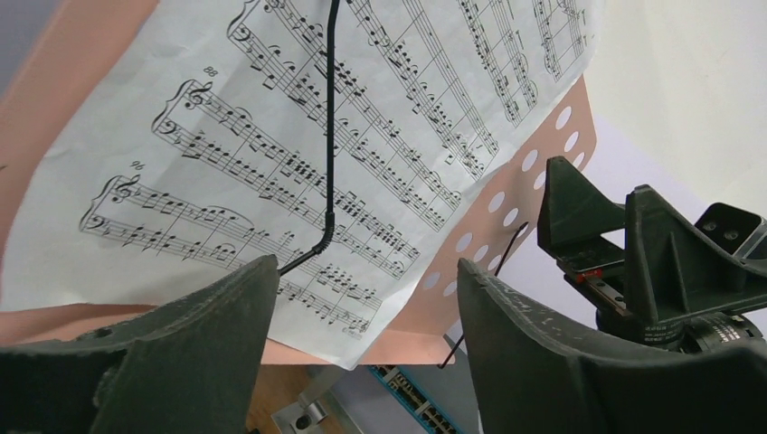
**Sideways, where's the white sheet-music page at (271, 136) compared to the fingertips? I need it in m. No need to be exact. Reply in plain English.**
Taken left-right from the claw, the white sheet-music page at (271, 136) is located 0.04 meters to the left.

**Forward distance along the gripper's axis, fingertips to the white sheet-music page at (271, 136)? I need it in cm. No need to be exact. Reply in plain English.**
The forward offset of the white sheet-music page at (271, 136) from the gripper's fingertips along the tool axis is 4 centimeters.

